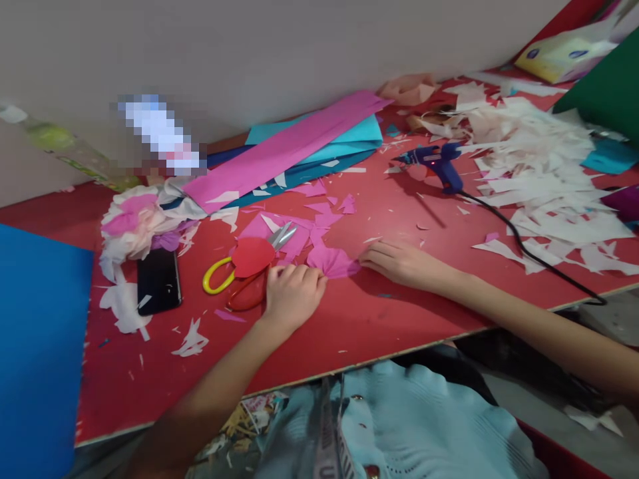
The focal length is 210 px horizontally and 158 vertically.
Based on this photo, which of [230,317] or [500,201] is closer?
[230,317]

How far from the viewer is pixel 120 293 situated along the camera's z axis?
32.4 centimetres

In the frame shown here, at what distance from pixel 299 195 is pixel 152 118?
32.6 cm

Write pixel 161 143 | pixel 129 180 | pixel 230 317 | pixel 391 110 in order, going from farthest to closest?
pixel 391 110 > pixel 129 180 > pixel 161 143 > pixel 230 317

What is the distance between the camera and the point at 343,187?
417 millimetres

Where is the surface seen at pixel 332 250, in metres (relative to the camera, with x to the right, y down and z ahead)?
(0.020, 0.025, 0.346)

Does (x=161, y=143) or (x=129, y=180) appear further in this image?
(x=129, y=180)

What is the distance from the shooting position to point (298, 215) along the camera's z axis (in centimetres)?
39.0

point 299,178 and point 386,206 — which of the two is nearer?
point 386,206

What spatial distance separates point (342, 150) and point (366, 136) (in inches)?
2.20

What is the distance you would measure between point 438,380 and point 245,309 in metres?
0.316

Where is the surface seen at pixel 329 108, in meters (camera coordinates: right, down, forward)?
(0.020, -0.380, 0.469)

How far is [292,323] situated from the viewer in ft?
0.849

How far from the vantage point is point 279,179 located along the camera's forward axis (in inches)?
16.74

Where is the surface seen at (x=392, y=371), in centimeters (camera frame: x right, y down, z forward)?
(11.3, 27.5, 33.9)

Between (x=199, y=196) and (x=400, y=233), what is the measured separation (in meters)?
0.395

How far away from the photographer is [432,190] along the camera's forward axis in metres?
0.410

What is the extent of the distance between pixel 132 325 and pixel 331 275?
0.336 meters

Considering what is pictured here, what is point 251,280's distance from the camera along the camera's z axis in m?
0.328

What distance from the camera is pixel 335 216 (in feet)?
1.260

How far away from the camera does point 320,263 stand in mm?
334

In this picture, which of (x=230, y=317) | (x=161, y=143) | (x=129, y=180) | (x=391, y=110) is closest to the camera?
(x=230, y=317)

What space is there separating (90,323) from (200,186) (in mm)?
379
